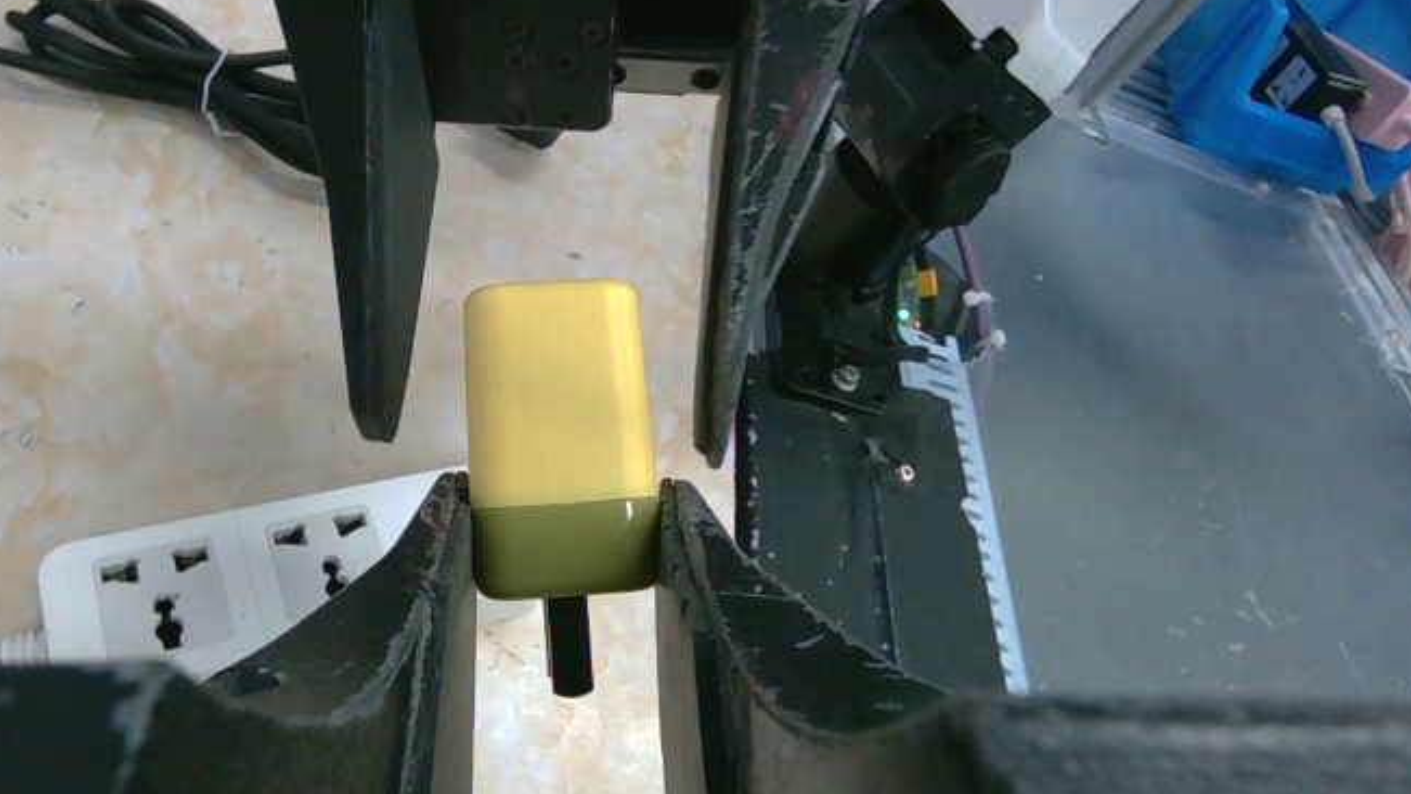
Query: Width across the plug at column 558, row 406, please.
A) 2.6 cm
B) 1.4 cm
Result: A
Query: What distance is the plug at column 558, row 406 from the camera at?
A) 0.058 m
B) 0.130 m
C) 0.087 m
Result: B
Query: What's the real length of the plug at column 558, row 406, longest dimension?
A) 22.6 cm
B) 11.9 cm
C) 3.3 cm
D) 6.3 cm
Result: D
